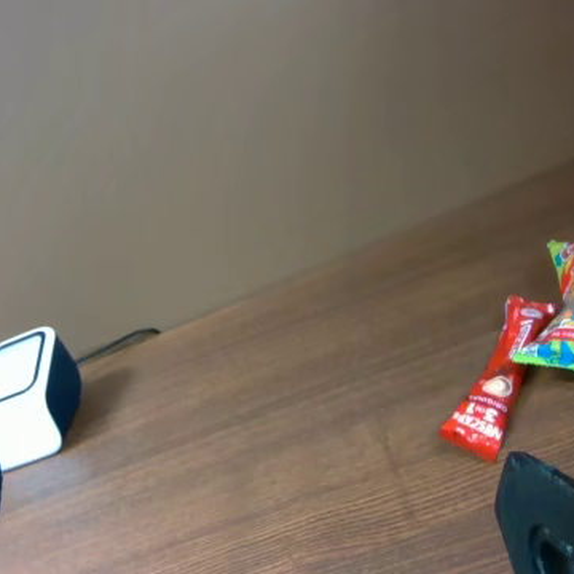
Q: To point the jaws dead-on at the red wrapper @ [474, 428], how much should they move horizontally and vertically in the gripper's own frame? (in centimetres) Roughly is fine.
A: Move the gripper 14cm to the right and 14cm down.
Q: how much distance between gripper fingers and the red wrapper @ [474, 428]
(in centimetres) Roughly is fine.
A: Looks like 27cm.
